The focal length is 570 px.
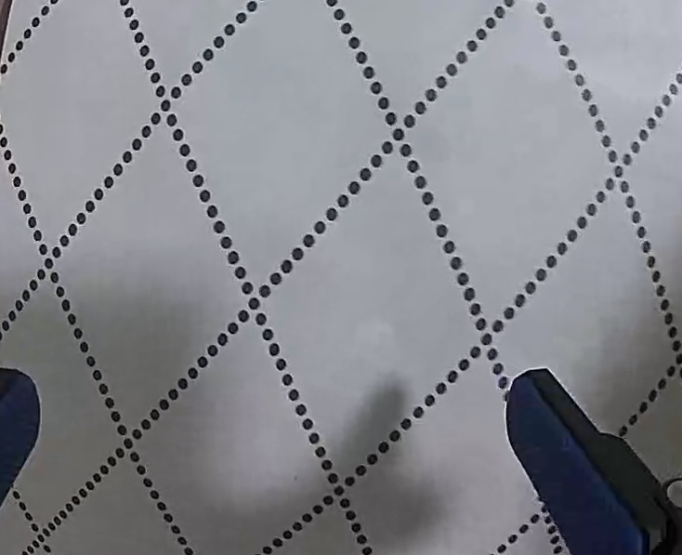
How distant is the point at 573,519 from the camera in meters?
0.087

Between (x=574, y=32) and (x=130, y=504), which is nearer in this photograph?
(x=574, y=32)

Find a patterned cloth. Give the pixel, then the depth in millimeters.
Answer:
(359, 97), 151 millimeters

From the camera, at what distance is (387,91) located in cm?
15.1

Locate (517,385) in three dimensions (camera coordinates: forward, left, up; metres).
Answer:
(0.113, -0.036, -0.023)

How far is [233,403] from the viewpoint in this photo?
0.536 ft

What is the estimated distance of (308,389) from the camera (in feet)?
0.531

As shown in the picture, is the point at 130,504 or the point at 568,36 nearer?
the point at 568,36

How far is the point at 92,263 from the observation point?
160 mm

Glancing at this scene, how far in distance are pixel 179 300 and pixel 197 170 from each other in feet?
0.124

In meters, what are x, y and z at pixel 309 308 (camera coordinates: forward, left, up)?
(0.159, 0.009, -0.009)

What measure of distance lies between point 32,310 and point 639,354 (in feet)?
0.621

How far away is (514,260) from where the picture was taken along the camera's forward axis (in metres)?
0.155

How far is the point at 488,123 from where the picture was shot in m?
0.151

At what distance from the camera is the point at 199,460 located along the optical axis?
16.6 centimetres

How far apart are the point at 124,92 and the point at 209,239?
51 millimetres
